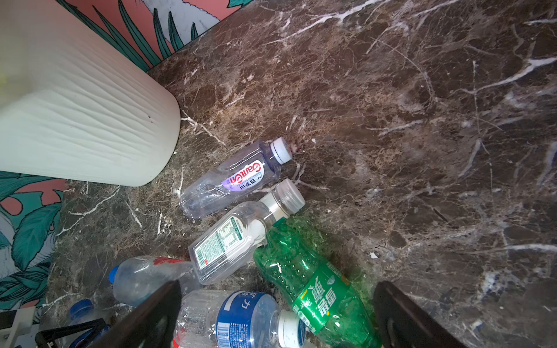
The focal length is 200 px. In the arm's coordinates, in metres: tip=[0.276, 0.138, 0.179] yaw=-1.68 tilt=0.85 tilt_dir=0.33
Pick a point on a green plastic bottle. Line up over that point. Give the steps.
Green plastic bottle: pixel (313, 280)
Going straight down, the gripper lands at: (327, 263)
Gap right in the image ≈ -0.012 m
Gap up in the image ≈ -0.012 m
Image right, in the arm's axes = (cos(yaw), sin(yaw)) = (cos(-1.68), sin(-1.68)) = (-0.109, -0.994)
Image up, in the arm's axes = (-sin(yaw), cos(yaw)) = (0.994, -0.109)
Move = gap right × image right + gap up × image up = -0.012 × (-0.109, -0.994) + (-0.012) × (0.994, -0.109) = (-0.011, 0.013) m
Target = tip + move = (0.276, 0.138) + (-0.011, 0.013) = (0.265, 0.151) m
Distance to move = √((-0.011)² + 0.013²) = 0.017 m
Lined up before the move (within 0.02 m)? 0.017 < 0.02, so yes
